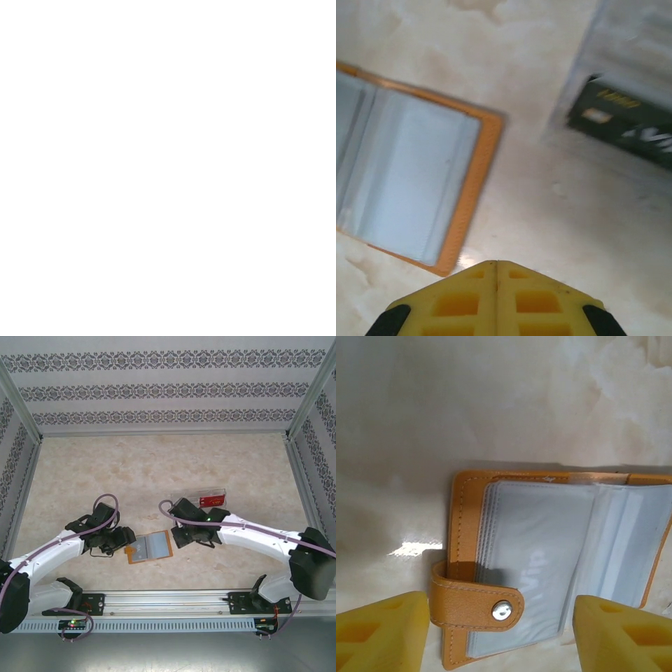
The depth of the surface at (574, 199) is 6.5 inches.
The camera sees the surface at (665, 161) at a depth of 5.8 inches.
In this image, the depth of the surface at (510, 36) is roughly 6.6 inches.
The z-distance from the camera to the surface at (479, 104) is 6.7 inches.
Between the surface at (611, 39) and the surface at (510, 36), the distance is 2.3 inches.
